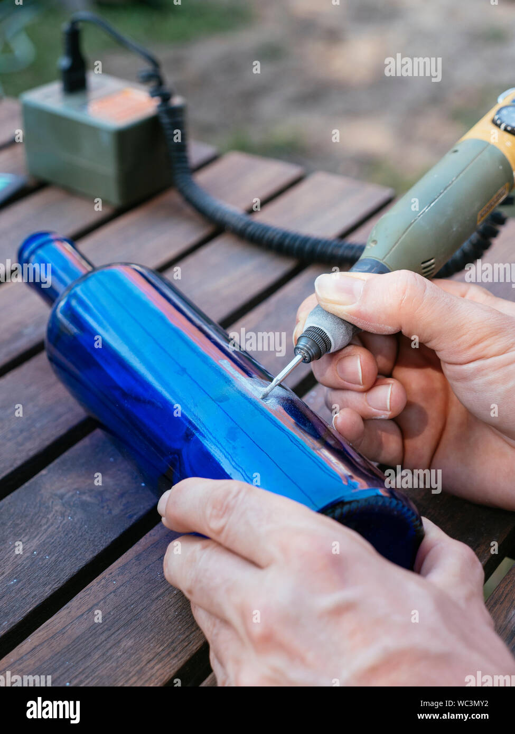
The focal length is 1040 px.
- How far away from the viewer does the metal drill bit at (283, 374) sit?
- Roughly 56 centimeters.
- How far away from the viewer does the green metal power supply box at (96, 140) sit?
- Roughly 81 centimeters.
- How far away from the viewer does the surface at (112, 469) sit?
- Roughly 61 centimeters.
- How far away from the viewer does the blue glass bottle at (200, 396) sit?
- Roughly 53 centimeters.
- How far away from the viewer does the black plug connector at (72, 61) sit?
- Roughly 83 centimeters.
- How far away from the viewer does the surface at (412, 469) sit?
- Roughly 64 centimeters.
